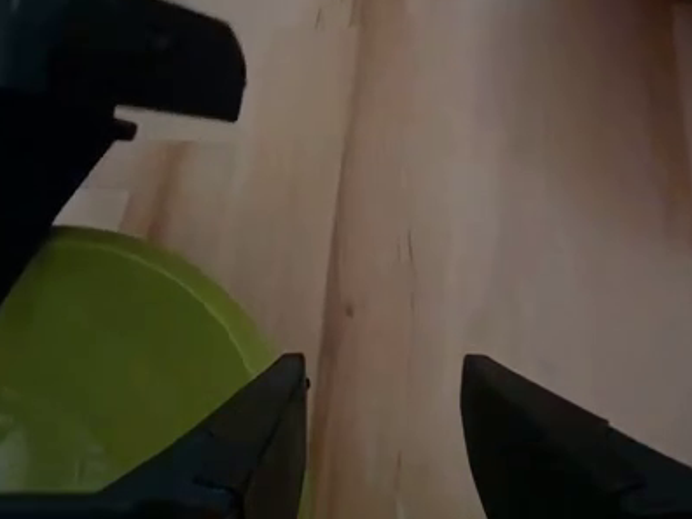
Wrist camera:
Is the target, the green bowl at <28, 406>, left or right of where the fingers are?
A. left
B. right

A. left

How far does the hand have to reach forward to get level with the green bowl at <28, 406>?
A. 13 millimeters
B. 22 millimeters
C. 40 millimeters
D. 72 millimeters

D. 72 millimeters

